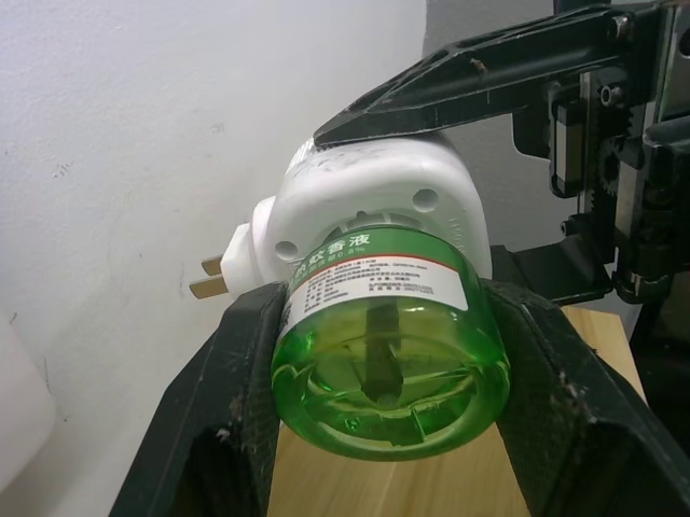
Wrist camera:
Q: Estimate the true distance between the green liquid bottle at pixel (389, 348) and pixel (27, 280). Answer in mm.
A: From the green liquid bottle at pixel (389, 348) to pixel (27, 280) it is 146 mm.
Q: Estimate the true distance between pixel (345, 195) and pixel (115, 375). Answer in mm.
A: From pixel (345, 195) to pixel (115, 375) it is 156 mm.
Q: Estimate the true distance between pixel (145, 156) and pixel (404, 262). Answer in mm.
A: From pixel (145, 156) to pixel (404, 262) it is 163 mm.
